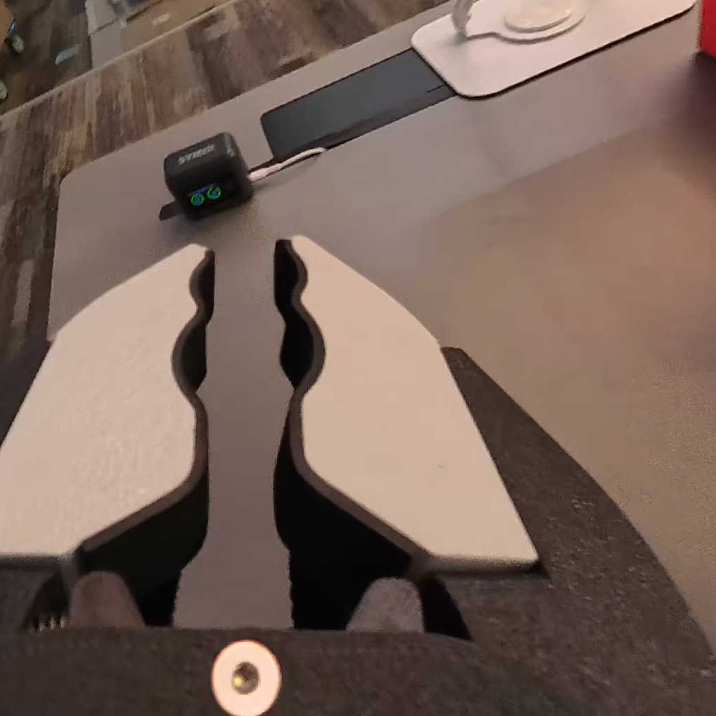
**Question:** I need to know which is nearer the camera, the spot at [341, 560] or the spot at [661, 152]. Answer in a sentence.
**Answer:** Checking the spot at [341, 560] against the spot at [661, 152], the one with less depth is the spot at [341, 560].

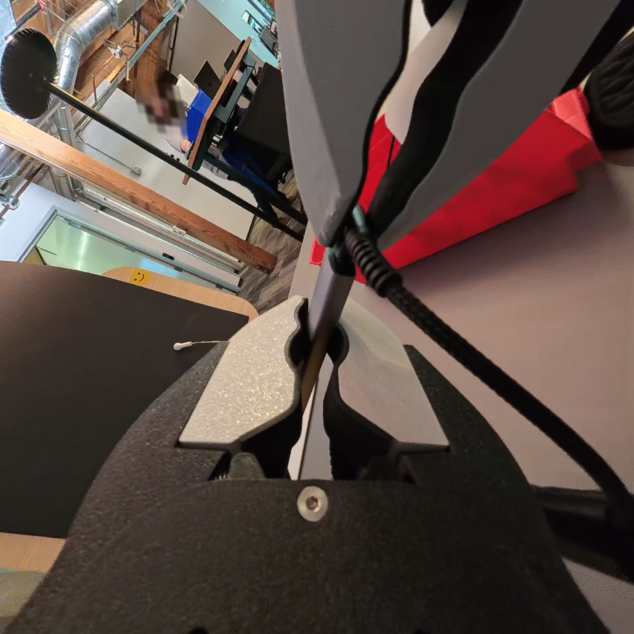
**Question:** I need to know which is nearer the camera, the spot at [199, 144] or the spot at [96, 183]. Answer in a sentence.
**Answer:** Checking the spot at [199, 144] against the spot at [96, 183], the one with less depth is the spot at [199, 144].

